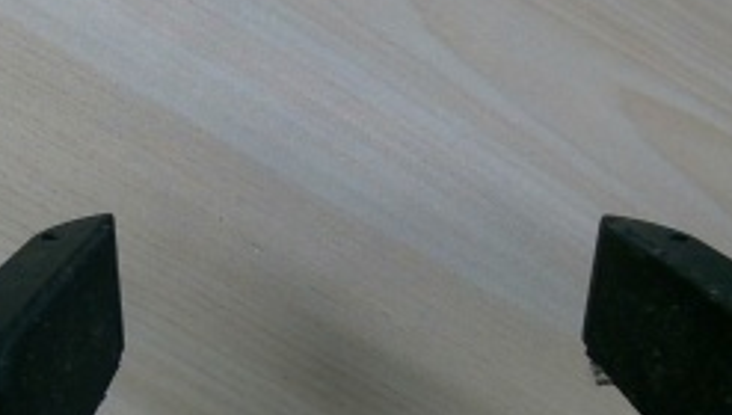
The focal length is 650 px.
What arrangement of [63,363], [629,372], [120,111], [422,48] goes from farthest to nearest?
1. [422,48]
2. [120,111]
3. [629,372]
4. [63,363]

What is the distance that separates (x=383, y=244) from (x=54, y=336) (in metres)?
0.094

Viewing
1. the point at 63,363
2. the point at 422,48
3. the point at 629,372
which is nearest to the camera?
the point at 63,363

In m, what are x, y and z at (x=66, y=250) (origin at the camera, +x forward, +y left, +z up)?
(0.079, 0.038, -0.005)

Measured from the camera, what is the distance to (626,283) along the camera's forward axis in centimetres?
9.3

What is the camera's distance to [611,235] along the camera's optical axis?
9.6cm

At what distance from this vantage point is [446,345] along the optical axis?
154 mm

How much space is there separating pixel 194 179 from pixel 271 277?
0.096ft

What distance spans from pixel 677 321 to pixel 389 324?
7.7cm

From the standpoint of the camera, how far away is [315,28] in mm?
162

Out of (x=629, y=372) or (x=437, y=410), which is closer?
(x=629, y=372)

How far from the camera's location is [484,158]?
0.166m

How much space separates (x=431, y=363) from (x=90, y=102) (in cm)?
10.1

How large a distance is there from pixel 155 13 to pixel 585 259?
123mm

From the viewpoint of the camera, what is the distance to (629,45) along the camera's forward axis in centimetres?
18.2

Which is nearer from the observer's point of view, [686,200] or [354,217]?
[354,217]

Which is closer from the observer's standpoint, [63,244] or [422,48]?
[63,244]

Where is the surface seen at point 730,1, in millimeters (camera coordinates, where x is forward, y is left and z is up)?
(192, -102, 58)

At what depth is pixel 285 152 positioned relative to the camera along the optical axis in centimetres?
15.4

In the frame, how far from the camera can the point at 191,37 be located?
154 millimetres

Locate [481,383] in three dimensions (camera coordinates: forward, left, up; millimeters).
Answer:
(155, -27, -41)

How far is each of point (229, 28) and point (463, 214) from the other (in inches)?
2.91

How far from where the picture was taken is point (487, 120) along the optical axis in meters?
0.168
